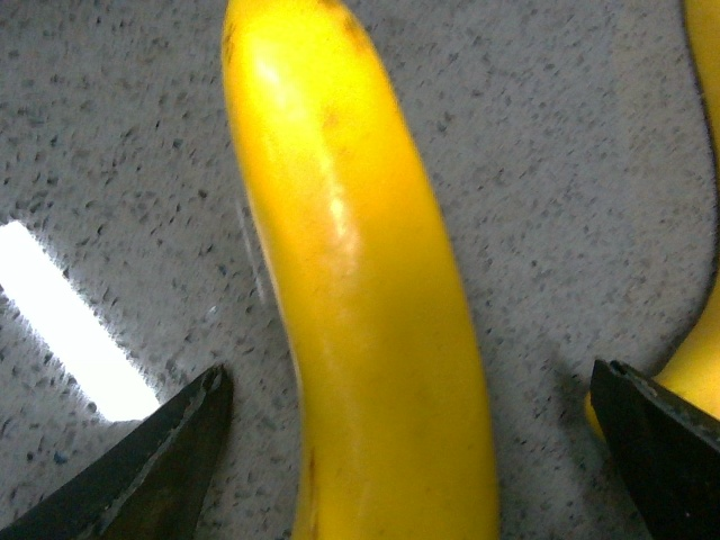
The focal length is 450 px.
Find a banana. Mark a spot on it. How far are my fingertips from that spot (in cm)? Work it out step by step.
Where the fingertips would meet: at (395, 376), depth ≈ 10.0 cm
Banana: at (398, 458), depth ≈ 7.6 cm
Forward = object depth - fingertip depth = 7.6 - 10.0 = -2.4 cm
Right of the fingertips ≈ -0.1 cm
Down from the fingertips ≈ 0.9 cm
Straight-line distance = √(forward² + right² + down²) = √((-2.4)² + (-0.1)² + 0.9²) = 2.6 cm
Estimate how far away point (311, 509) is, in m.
0.08
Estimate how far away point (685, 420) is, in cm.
7.5
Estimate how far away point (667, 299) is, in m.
0.15
